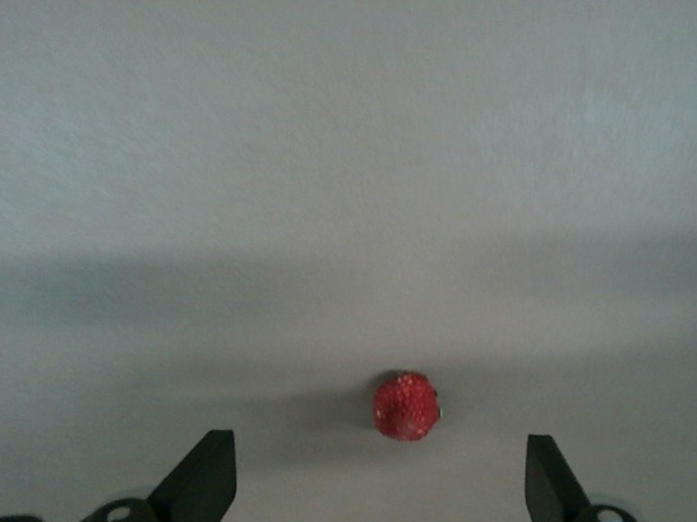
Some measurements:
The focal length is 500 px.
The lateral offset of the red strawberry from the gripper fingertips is 7 mm to the right.
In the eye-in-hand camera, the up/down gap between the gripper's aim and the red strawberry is 3 mm up.
